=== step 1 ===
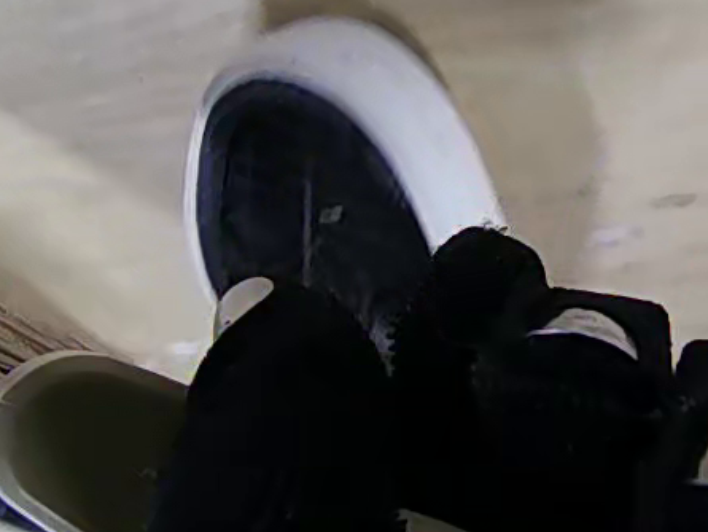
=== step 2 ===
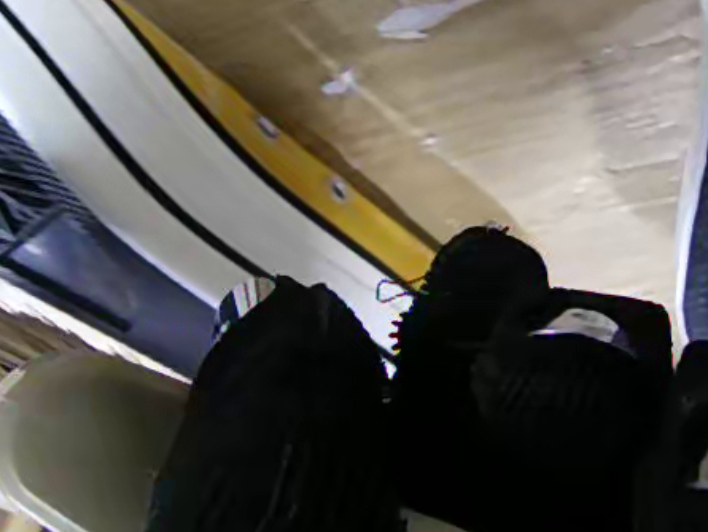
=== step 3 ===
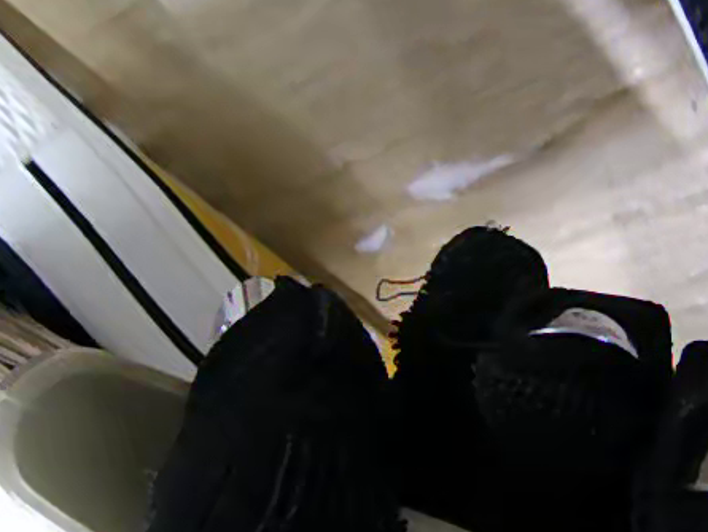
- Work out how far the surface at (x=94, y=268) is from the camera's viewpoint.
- about 18.1 cm
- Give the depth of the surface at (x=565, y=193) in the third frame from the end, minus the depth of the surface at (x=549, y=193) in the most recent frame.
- 5.3 cm
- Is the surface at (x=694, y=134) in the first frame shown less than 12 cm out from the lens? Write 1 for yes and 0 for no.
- 0
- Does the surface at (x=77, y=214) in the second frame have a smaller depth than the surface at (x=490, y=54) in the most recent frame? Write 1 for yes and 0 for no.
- 0
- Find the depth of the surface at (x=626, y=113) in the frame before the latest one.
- about 19.3 cm
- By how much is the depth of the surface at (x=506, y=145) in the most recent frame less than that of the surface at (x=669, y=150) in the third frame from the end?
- 3.5 cm
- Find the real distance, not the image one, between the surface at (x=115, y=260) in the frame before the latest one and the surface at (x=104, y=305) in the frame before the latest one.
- about 2.8 cm
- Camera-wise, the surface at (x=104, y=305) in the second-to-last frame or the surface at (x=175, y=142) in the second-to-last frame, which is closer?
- the surface at (x=175, y=142) in the second-to-last frame
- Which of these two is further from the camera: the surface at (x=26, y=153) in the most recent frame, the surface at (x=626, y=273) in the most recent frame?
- the surface at (x=626, y=273) in the most recent frame
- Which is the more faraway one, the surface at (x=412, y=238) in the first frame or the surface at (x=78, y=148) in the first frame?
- the surface at (x=78, y=148) in the first frame
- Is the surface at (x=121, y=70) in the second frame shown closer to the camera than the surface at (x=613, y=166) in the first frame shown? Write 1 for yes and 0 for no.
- 1
